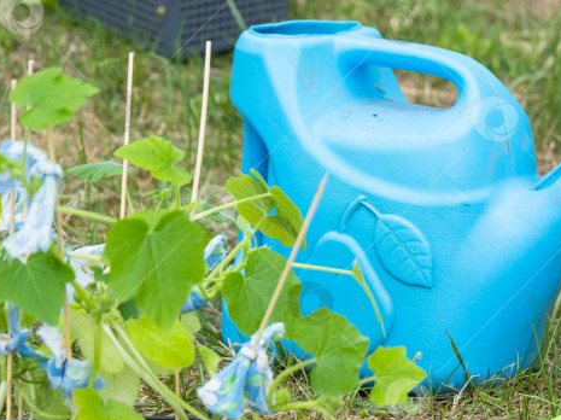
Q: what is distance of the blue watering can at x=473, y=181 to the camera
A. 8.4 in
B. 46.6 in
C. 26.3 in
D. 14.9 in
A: B.
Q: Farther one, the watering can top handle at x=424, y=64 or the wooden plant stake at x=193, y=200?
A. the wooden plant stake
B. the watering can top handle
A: B.
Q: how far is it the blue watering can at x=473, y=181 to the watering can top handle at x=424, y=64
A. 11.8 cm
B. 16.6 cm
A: A.
